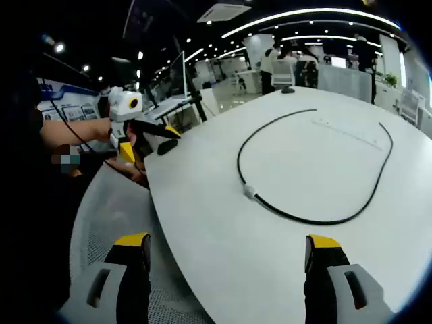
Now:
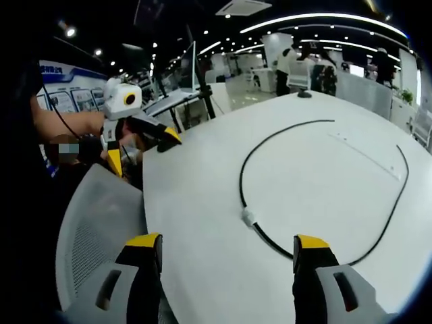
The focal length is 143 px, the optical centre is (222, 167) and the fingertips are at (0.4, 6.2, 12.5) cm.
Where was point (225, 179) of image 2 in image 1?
[223, 166]
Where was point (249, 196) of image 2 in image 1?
[247, 176]
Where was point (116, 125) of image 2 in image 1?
[122, 126]
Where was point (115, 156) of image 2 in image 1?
[127, 147]
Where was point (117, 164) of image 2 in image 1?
[130, 153]
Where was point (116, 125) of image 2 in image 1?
[123, 126]
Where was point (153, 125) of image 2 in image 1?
[154, 124]
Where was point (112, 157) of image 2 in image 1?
[125, 148]
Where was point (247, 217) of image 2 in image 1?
[248, 191]
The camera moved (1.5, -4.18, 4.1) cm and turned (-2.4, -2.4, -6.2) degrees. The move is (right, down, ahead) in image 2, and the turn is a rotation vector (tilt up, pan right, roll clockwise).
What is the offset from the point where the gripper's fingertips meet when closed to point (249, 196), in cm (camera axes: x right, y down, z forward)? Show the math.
Same point in image 1: (247, 176)
Lens distortion: small
With the camera's turn undone = (247, 176) rotated by (2.4, 2.4, 6.2) degrees = (252, 173)
Parallax in y = 173 - 196 = -23 px
Pixels from centre = 173 - 167 = 6 px
Depth = (focal length * move down - pixels from centre * move ahead) / parallax = (143 * (-4.18) - 6 * 4.1) / (-23) = (-597.74 - 24.6) / (-23) = -622.34 / (-23) = 27.1 cm
Right of the camera ~ 5.3 cm
Down from the camera ~ 5.6 cm
From the fingertips = (right, down, depth) - fingertips = (5.3, 5.6, 27.1) - (0.4, 6.2, 12.5) = (4.9, -0.6, 14.6) cm
Would closing now pinch that exact spot? no
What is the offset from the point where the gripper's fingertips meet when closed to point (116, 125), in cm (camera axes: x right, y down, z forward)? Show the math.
Same point in image 1: (122, 126)
Lens distortion: too large to triangulate
Estimated depth ~ 20.8 cm
Right of the camera ~ -20.1 cm
Down from the camera ~ -8.1 cm
From the fingertips = (right, down, depth) - fingertips = (-20.1, -8.1, 20.8) - (0.4, 6.2, 12.5) = (-20.5, -14.3, 8.3) cm
Would closing now pinch that exact spot? no
